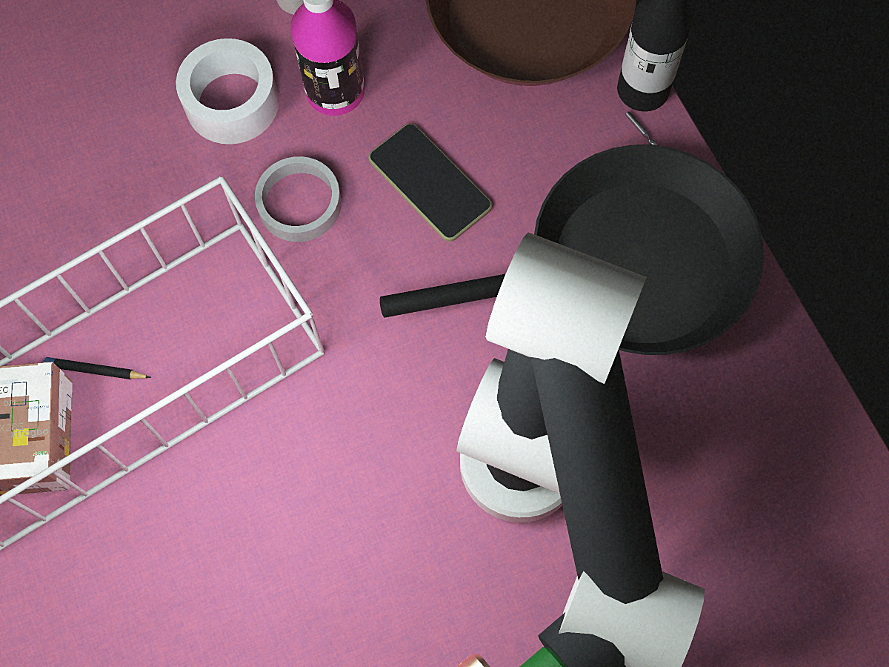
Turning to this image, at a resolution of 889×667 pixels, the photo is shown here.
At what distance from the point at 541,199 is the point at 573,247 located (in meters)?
0.068

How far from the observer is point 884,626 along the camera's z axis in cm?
113.5

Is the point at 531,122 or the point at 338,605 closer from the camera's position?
the point at 338,605

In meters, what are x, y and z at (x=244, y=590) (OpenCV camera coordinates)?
(-0.197, 0.253, 1.154)

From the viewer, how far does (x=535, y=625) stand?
3.739 feet

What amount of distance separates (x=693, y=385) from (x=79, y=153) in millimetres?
724

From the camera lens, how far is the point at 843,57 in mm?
2243

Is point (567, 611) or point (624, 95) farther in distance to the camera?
point (624, 95)

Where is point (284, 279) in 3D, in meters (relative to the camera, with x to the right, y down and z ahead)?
(-0.156, -0.052, 1.138)

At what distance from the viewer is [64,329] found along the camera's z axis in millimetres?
1242

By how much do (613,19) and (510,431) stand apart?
1.906 feet

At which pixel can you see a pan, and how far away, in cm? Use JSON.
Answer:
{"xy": [650, 236], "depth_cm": 127.2}

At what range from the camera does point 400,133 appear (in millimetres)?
1313

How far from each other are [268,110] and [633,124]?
1.343 ft

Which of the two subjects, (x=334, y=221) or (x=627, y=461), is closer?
(x=627, y=461)

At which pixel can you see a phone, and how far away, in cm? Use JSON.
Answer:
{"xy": [430, 182], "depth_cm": 129.2}

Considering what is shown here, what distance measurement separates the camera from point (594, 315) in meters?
0.882

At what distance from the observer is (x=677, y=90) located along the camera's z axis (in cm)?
222.3

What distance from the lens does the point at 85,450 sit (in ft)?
3.550
